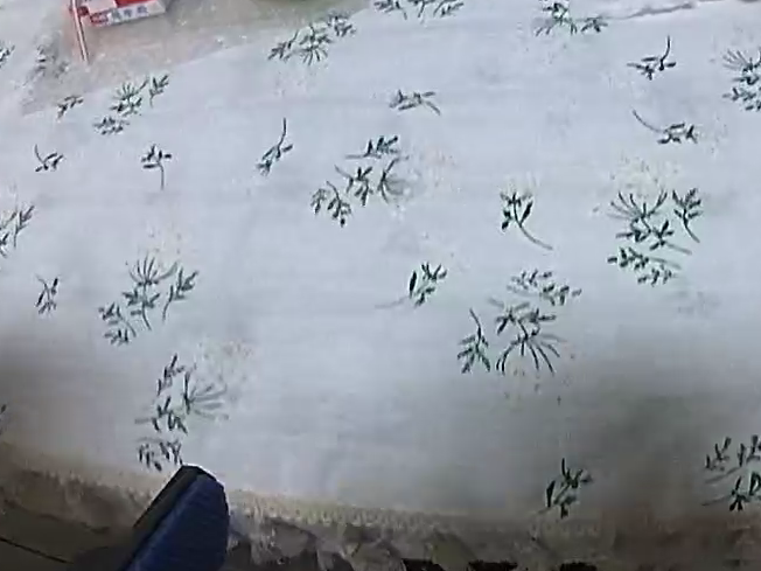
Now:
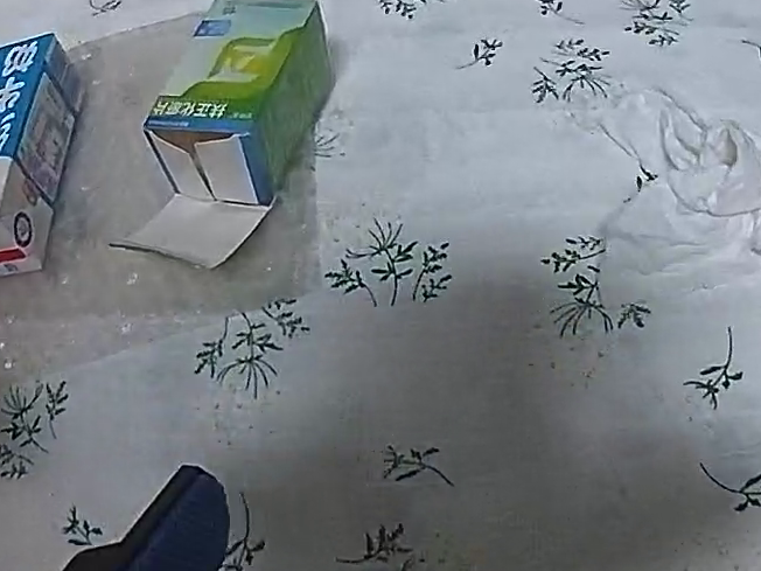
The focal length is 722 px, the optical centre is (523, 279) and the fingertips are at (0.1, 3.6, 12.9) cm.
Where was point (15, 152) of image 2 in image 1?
out of view
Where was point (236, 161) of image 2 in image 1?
out of view
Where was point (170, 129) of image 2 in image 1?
out of view
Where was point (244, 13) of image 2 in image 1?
out of view
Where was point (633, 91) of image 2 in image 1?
out of view
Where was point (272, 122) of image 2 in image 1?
out of view
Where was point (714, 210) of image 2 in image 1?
out of view
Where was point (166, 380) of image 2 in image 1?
[246, 65]
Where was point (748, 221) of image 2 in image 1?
out of view
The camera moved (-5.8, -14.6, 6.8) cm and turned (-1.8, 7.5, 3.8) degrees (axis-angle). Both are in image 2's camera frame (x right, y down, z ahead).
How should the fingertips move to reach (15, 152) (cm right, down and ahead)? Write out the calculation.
In image 1: out of view, so can't triangulate
Depth ≈ 24.1 cm
Right of the camera ≈ -21.0 cm
Down from the camera ≈ -5.3 cm
From the fingertips = (right, down, depth) − fingertips = (-21.0, -5.3, 24.1) − (0.1, 3.6, 12.9) = (-21.1, -8.9, 11.2) cm
Would closing now pinch that exact spot? no
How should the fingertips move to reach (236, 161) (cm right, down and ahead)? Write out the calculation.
In image 1: out of view, so can't triangulate
Depth ≈ 24.4 cm
Right of the camera ≈ -10.4 cm
Down from the camera ≈ -4.3 cm
From the fingertips = (right, down, depth) − fingertips = (-10.4, -4.3, 24.4) − (0.1, 3.6, 12.9) = (-10.5, -7.9, 11.5) cm
Would closing now pinch that exact spot? no
